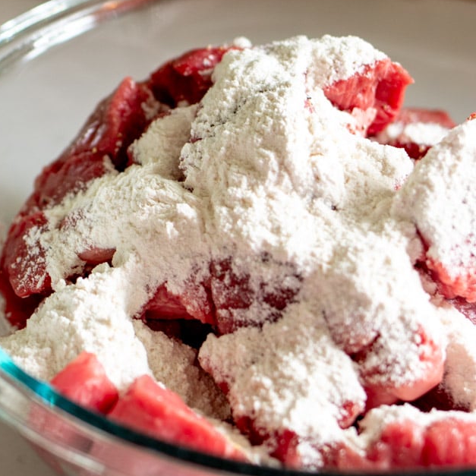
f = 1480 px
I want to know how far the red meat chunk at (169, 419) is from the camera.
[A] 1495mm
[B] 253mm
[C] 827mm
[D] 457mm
D
